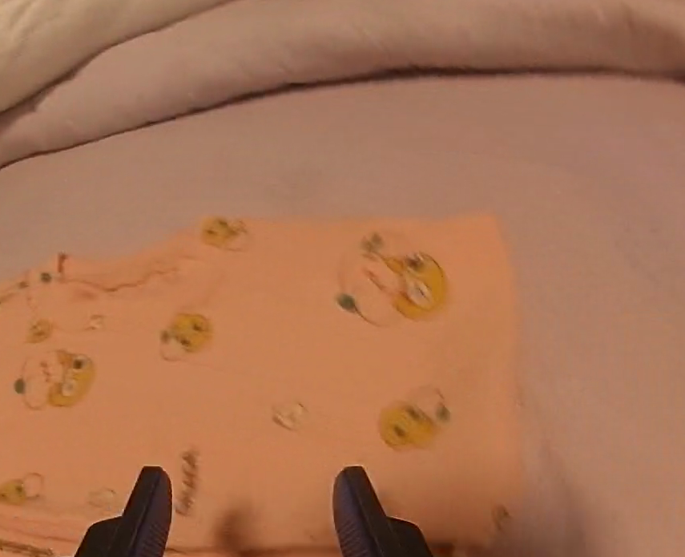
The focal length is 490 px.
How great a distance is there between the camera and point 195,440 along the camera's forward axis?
169 mm

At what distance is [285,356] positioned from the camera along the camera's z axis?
0.190 m

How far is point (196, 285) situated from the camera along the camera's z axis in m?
0.230

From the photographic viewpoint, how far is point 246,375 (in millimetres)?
187

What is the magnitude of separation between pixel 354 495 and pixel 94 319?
185 mm

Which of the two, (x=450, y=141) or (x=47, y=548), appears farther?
(x=450, y=141)

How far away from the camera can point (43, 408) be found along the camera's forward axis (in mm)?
190

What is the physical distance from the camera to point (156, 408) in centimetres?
18.3

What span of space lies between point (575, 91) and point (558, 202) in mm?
159

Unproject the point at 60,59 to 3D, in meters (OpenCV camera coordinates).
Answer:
(-0.251, -0.220, 0.383)

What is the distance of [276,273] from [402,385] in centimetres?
8.5

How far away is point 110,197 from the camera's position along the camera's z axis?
1.062 feet

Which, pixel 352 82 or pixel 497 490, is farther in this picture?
pixel 352 82

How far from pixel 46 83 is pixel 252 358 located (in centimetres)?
39.4

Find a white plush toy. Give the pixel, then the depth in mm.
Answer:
(61, 22), 359 mm

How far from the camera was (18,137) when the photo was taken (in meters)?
0.416

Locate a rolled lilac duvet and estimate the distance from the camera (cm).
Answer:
[493, 46], 34.4 cm

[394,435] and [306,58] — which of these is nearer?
[394,435]

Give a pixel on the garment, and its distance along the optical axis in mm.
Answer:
(221, 382), 187 mm

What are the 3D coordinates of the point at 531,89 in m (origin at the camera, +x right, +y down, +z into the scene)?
(0.150, -0.148, 0.346)
